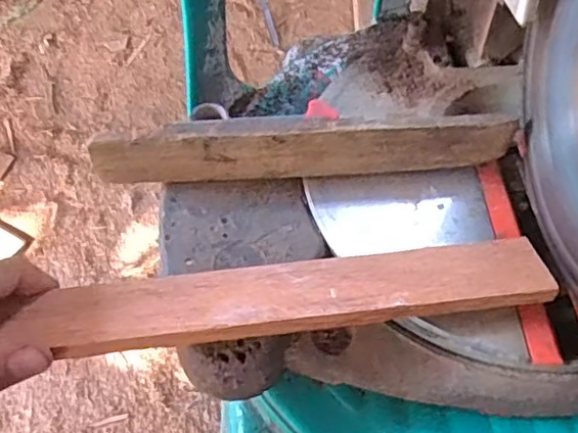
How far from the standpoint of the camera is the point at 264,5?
4.099 feet

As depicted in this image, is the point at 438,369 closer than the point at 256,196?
Yes

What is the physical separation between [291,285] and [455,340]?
81 millimetres

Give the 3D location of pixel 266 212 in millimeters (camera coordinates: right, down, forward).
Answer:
(-12, -2, 321)

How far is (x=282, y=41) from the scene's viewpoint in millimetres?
1226

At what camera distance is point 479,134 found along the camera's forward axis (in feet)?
1.030

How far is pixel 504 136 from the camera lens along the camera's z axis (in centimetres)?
31.6

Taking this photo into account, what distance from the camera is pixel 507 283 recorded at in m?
0.279

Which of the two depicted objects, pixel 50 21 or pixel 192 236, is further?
pixel 50 21

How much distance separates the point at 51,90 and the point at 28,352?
3.309 ft

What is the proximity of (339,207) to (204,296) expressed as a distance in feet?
0.302

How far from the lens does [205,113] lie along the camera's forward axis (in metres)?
0.327

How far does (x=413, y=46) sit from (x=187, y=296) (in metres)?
0.219

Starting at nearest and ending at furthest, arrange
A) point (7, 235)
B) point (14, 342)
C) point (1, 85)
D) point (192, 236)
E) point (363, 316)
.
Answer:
point (14, 342), point (363, 316), point (192, 236), point (7, 235), point (1, 85)

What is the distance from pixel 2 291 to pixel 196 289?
0.271 feet

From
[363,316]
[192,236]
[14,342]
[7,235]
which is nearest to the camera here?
[14,342]

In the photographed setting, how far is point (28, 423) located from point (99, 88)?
63.9 centimetres

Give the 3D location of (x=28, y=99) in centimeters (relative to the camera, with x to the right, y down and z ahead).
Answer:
(-48.9, -22.0, 112.1)

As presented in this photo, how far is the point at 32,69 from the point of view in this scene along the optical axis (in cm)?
116.7

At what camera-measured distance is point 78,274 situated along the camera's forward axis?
884 millimetres

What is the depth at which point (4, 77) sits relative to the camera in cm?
115.2

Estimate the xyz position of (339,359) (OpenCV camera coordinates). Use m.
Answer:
(0.025, 0.071, 0.301)
